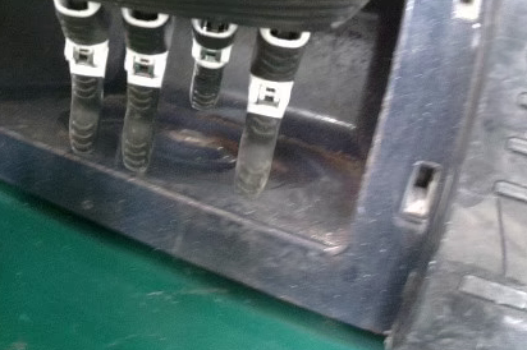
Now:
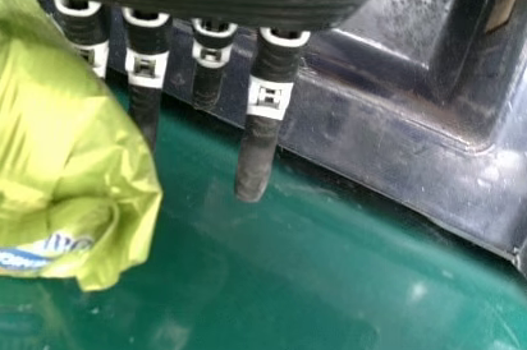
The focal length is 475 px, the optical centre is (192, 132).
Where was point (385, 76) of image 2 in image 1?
[314, 140]
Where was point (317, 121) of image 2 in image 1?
[199, 234]
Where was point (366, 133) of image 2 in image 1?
[239, 242]
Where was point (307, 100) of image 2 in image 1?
[188, 216]
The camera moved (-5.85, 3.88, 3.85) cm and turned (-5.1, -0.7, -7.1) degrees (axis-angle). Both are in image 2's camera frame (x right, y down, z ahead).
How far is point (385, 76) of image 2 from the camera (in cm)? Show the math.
Match in image 1: (314, 140)
Lens distortion: too large to triangulate
Depth by eye ≈ 46.0 cm
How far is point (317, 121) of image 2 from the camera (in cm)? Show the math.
Match in image 1: (199, 234)
Lens distortion: small
Corrected for the turn = (199, 234) rotated by (5.1, 0.7, 7.1) degrees = (195, 191)
Parallax in x = 195 - 317 = -122 px
Pixels from centre = 195 - 192 = 3 px
Depth = (focal length × move right - pixels from centre × move ahead) / parallax = (475 × (-5.85) - 3 × 3.85) / (-122) = (-2778.75 - 11.55) / (-122) = -2790.3 / (-122) = 22.9 cm
